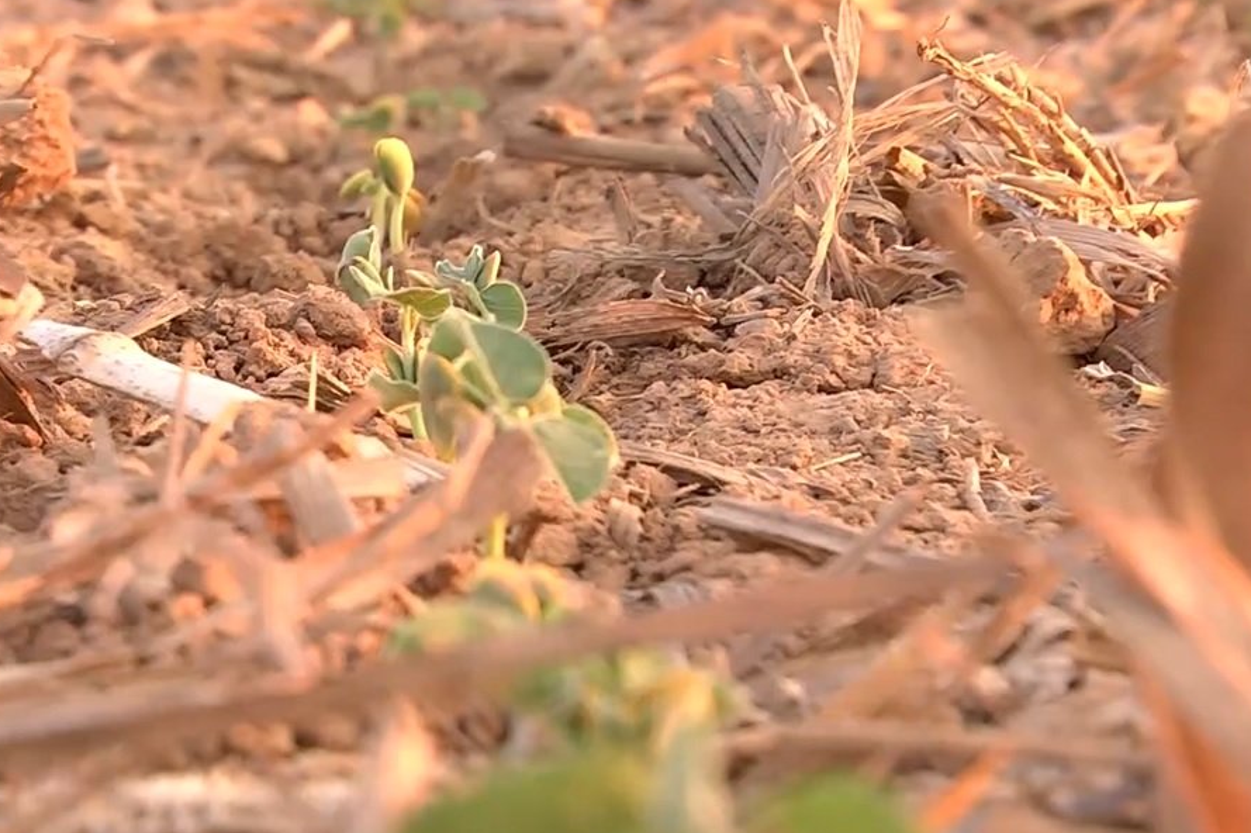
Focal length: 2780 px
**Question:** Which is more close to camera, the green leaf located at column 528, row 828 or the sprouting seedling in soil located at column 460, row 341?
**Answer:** The green leaf

